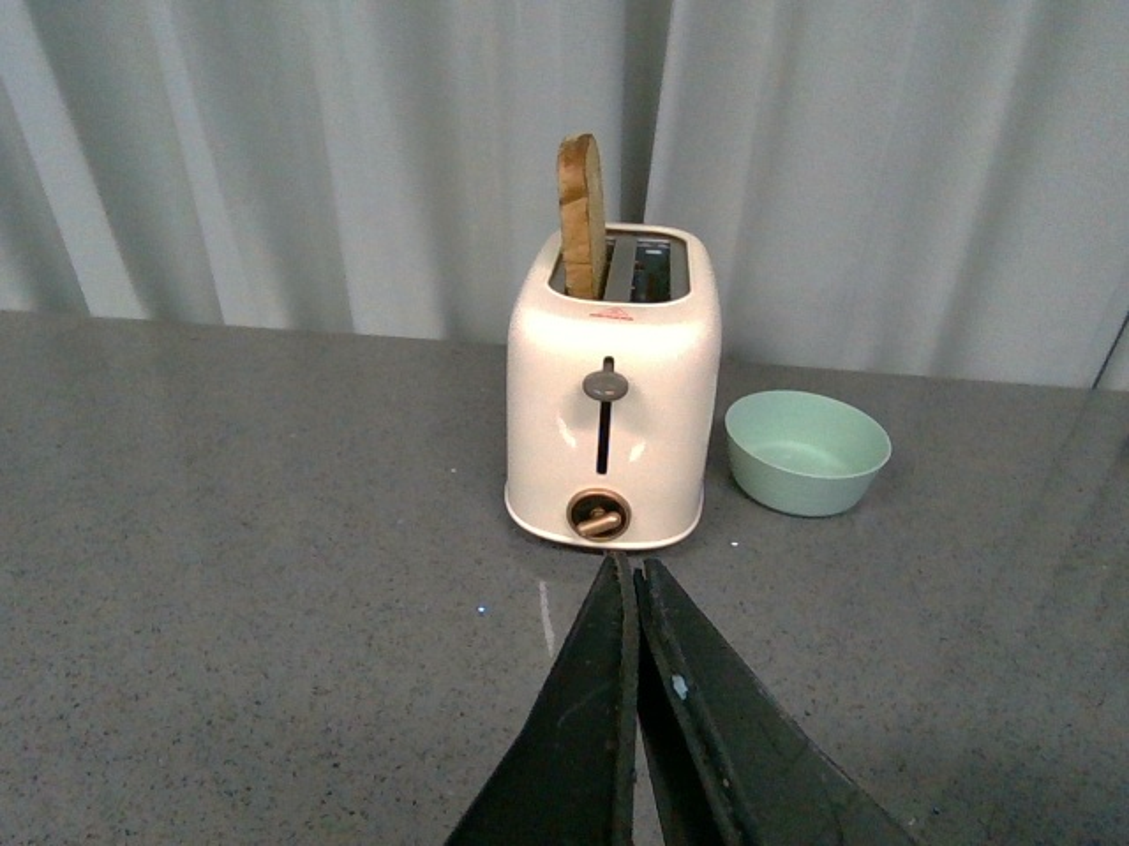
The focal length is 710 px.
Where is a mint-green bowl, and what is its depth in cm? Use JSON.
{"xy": [808, 453], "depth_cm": 57.5}
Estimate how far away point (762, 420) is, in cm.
57.8
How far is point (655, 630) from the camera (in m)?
0.08
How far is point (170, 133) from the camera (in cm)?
66.5
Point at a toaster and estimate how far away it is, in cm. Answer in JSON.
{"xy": [613, 374], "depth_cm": 37.0}
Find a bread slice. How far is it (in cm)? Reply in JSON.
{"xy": [577, 157], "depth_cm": 41.4}
